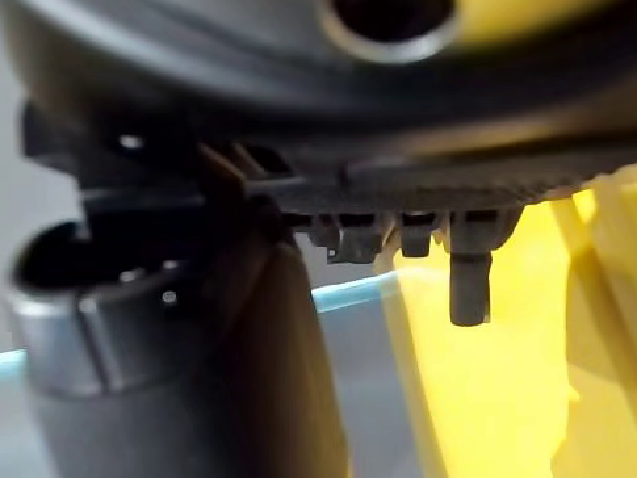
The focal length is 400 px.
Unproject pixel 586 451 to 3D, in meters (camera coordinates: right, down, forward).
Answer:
(0.102, 0.080, 0.135)

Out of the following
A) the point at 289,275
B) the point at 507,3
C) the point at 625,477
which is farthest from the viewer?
the point at 625,477

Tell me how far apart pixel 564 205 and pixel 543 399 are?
0.081m

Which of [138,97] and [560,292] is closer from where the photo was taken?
[138,97]

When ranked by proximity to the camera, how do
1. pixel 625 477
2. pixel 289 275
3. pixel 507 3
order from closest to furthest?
1. pixel 507 3
2. pixel 289 275
3. pixel 625 477

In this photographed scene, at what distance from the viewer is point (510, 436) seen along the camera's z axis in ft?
0.579

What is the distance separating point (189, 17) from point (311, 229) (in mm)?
62

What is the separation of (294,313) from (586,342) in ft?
0.403

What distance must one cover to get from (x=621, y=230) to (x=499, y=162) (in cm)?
9.6

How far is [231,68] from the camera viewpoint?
5.3 centimetres

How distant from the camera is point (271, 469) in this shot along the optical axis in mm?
57

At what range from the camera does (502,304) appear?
0.170 metres

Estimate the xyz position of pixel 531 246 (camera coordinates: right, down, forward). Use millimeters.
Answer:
(86, 3, 154)

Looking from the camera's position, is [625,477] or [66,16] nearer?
[66,16]

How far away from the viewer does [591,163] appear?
59 millimetres

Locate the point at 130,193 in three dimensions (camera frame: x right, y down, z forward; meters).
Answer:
(-0.025, -0.006, 0.058)

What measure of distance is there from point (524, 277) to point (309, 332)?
0.121 metres

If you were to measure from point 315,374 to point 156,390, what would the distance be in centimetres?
3.0

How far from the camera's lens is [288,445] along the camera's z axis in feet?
0.199

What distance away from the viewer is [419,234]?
0.110 meters

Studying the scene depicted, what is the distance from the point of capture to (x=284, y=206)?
74mm

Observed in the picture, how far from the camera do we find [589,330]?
13.1cm

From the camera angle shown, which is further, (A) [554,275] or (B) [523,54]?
(A) [554,275]
